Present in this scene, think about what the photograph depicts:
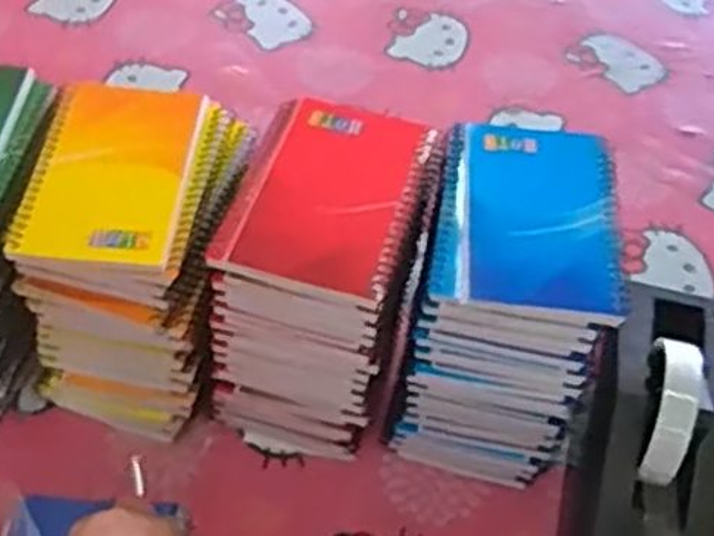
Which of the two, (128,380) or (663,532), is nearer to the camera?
(663,532)

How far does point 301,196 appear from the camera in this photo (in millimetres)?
515

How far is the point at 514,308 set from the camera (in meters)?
0.497

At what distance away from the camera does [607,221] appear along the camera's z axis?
520mm

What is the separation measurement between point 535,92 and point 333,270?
0.415 m

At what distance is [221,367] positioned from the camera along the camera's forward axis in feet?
1.852

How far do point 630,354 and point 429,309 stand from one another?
132 mm

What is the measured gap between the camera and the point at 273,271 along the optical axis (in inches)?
19.23

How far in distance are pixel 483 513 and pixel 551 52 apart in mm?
458

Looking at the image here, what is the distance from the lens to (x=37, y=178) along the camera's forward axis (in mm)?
522

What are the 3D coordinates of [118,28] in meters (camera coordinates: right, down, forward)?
(-0.208, -0.209, 0.849)

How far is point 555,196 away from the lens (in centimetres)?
53.4

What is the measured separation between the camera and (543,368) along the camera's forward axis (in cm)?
51.9

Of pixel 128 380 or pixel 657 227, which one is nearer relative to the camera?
pixel 128 380

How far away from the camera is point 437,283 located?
50.3cm

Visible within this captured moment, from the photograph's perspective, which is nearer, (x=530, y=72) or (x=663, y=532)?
(x=663, y=532)

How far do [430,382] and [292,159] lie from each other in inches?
5.77

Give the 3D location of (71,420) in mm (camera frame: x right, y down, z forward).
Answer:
(-178, 95, 605)

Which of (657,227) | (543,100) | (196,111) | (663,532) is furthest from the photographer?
(543,100)

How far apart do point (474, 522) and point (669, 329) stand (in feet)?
0.536

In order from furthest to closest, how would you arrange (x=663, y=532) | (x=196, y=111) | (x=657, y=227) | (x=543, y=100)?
(x=543, y=100) > (x=657, y=227) > (x=196, y=111) > (x=663, y=532)

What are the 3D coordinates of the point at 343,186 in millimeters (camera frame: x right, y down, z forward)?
(-7, -44, 522)
